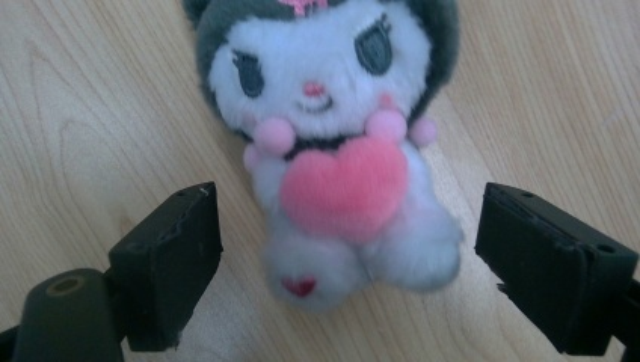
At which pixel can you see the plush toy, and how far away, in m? (340,142), 0.090 m
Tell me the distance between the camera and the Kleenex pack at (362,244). No Kleenex pack in view, so I can't say.
